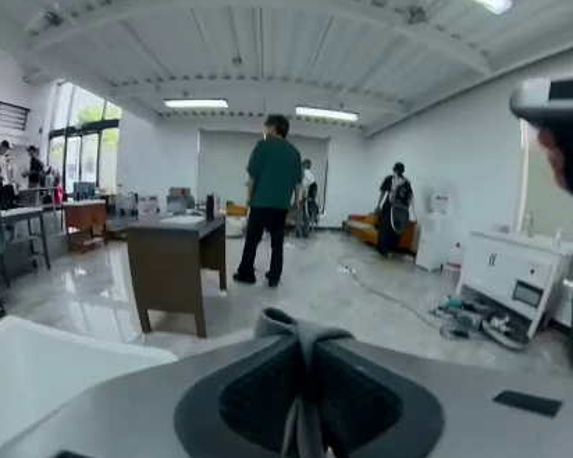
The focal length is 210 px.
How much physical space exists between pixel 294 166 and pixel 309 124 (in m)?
3.792

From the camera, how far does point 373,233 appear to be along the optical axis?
13.182 ft

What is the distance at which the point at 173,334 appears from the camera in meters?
1.296

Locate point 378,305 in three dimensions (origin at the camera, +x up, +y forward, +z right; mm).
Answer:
(-739, 1835, 879)

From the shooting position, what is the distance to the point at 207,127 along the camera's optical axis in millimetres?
4895

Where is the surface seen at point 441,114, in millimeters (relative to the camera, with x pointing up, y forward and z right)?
(1925, 2722, 2541)

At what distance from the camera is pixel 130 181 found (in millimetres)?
5113

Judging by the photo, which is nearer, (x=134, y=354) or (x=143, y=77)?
(x=134, y=354)

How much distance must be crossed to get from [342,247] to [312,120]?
330.7 cm

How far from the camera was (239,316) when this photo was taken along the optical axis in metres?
1.610

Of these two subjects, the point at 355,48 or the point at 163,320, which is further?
the point at 355,48

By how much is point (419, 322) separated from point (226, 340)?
156.2 centimetres

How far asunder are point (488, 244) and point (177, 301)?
2781 millimetres

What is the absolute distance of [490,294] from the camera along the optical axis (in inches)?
57.80

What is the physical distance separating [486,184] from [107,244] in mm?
6054

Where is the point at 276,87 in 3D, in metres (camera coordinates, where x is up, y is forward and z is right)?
(2.460, 3.262, -0.213)

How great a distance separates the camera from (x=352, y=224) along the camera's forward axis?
4888 mm

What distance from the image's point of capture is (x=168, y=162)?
5066 mm

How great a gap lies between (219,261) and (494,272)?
2.735m

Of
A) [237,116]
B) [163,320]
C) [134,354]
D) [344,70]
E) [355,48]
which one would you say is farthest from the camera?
[237,116]

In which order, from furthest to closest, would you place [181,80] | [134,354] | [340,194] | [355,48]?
[340,194] > [181,80] > [355,48] > [134,354]

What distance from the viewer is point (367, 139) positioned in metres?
5.262

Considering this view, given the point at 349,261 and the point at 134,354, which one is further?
the point at 349,261
